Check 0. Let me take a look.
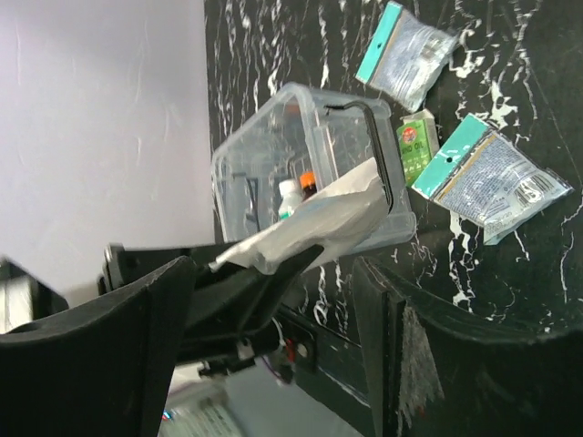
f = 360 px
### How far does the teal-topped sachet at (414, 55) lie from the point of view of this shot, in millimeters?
332 millimetres

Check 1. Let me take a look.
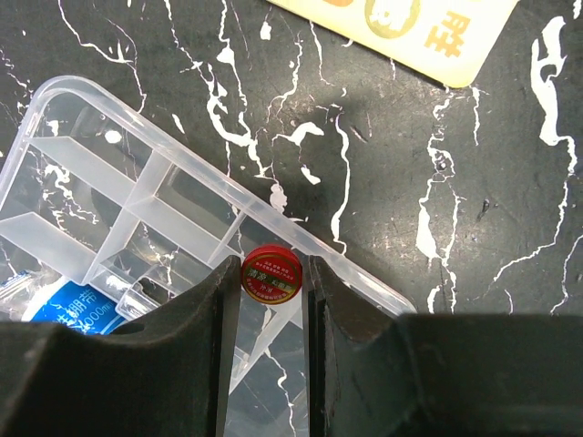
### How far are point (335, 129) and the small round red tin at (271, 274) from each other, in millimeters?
73 millimetres

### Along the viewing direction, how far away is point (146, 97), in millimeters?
173 millimetres

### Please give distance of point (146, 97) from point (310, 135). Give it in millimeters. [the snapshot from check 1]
82 millimetres

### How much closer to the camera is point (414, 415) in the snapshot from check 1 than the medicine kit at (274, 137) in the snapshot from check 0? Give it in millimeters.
404 millimetres

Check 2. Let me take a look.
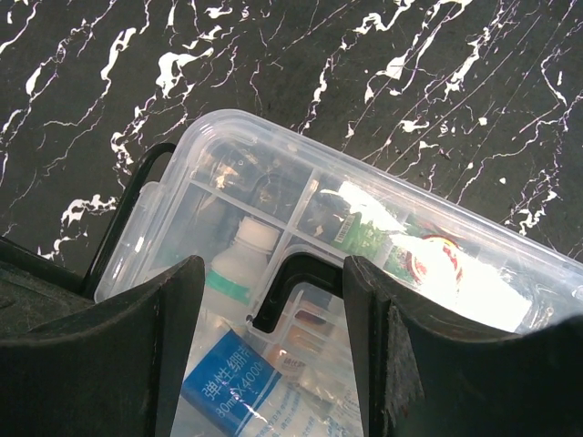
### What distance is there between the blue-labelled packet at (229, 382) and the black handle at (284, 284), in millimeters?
50 millimetres

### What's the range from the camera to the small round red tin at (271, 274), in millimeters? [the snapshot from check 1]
149 millimetres

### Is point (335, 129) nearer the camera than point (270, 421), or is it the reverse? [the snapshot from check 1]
Point (335, 129)

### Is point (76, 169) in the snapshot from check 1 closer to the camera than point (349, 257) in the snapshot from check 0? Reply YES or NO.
YES

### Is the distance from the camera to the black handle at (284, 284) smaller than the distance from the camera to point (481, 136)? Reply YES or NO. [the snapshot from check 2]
YES

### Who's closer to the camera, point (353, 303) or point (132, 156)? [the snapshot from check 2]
Point (353, 303)

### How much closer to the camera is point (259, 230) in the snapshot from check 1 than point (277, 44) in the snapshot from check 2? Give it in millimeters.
113 millimetres

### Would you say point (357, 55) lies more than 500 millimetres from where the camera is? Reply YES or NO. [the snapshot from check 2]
NO

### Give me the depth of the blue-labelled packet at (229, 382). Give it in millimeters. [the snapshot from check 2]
157 millimetres

